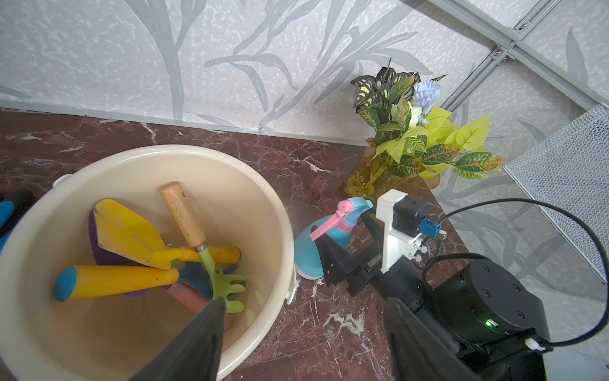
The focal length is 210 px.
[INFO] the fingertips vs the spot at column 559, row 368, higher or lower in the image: higher
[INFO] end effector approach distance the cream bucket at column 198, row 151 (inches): 7.1
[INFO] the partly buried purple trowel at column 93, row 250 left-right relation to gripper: left
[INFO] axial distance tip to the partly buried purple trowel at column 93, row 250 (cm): 8.9
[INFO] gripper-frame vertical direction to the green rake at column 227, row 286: down
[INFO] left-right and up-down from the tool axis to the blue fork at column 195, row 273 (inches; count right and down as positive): (-5.7, 5.4)
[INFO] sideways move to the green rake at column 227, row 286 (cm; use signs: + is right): -11.1
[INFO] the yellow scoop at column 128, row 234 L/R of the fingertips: left
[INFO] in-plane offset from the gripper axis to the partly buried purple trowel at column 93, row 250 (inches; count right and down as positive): (-7.6, 1.9)
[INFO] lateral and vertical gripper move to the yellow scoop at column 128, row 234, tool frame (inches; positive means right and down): (-7.2, 2.0)
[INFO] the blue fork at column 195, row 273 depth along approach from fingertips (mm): 147
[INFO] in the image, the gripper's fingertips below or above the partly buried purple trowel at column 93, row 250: below
